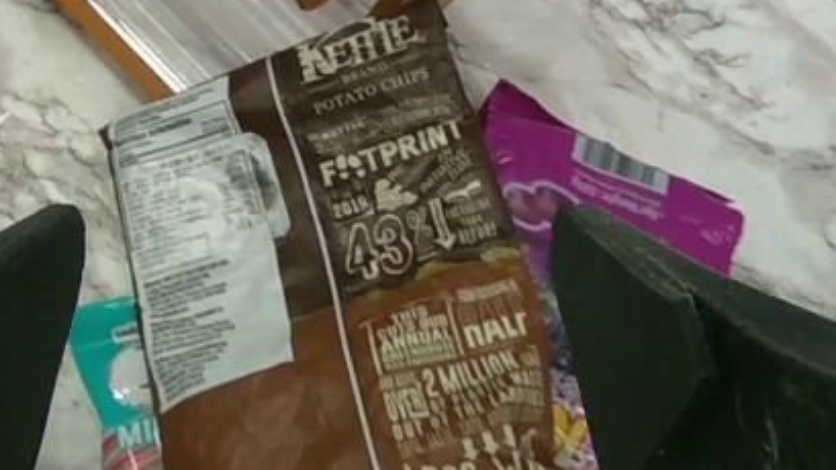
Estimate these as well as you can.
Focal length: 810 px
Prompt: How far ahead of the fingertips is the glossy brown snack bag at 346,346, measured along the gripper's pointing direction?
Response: 51 millimetres

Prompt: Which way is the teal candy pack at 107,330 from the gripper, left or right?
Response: left

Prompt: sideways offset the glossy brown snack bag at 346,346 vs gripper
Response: 5 millimetres right

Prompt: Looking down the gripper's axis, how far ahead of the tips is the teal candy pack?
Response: 80 millimetres

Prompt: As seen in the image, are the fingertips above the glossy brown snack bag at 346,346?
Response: yes

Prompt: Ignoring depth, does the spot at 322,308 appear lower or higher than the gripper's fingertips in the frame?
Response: lower

